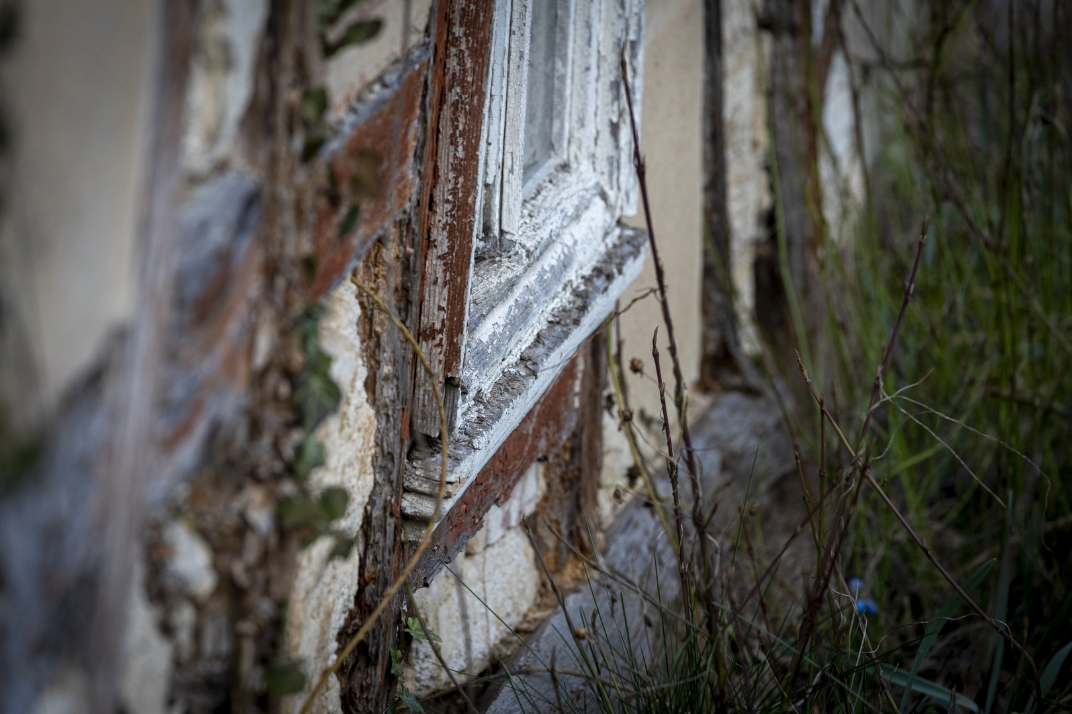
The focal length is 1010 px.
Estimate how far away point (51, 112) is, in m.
0.67
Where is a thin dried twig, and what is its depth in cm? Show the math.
Location: (672, 356)
Edges: (621, 60), (715, 625)
Apparent span = √((715 − 621)² + (625 − 60)²) = 573 px
Real span ≈ 62.0 cm
Depth = focal length × real span ÷ apparent span = 1010 × 62.0 ÷ 573 = 109.3 cm
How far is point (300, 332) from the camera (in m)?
0.82
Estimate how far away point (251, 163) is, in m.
0.77
